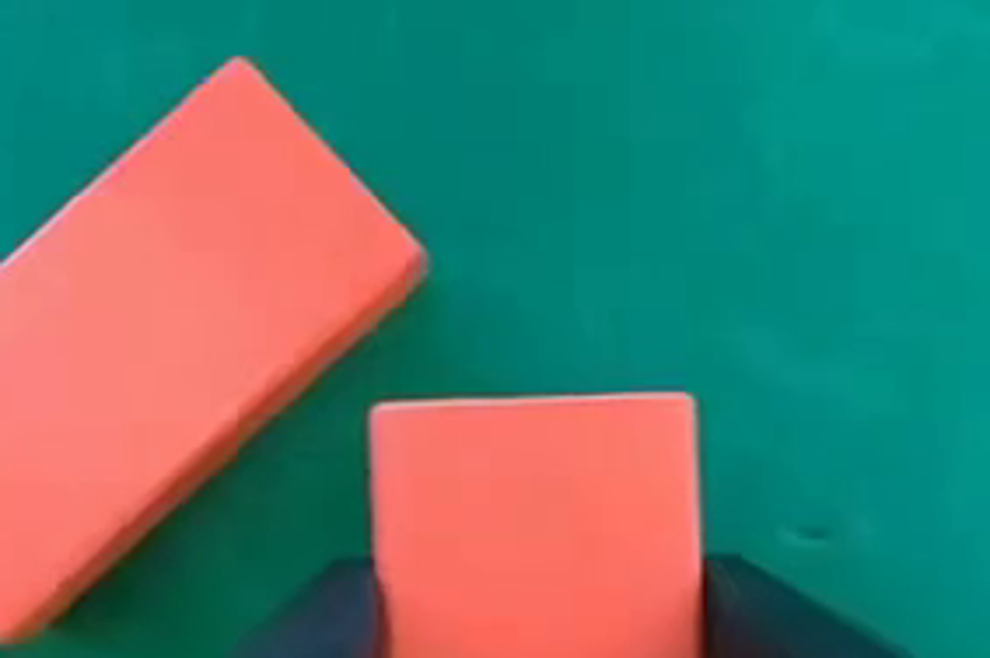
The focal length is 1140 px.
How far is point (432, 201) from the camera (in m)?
0.134
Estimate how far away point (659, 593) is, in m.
0.098
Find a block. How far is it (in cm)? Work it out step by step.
Pixel: (225, 260)
Edges: (24, 247), (222, 465)
Span in pixels = √((222 - 24)² + (465 - 247)²) = 294 px
True span ≈ 2.9 cm
Depth = focal length · true span / span in pixels = 1140 · 2.9 / 294 = 11.2 cm
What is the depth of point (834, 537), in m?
0.130
